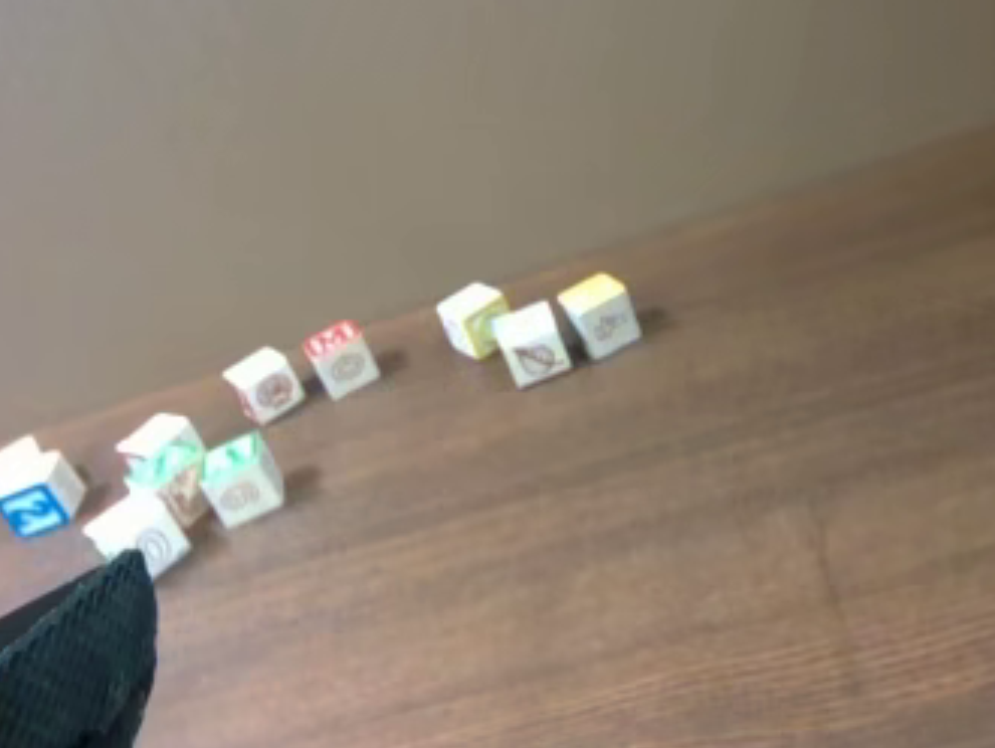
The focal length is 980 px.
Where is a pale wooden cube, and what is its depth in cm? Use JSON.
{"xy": [245, 475], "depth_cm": 47.1}
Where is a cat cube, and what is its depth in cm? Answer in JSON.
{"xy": [598, 309], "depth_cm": 51.6}
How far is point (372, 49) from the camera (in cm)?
58.2
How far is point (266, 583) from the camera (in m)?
0.433
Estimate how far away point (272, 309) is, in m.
0.641
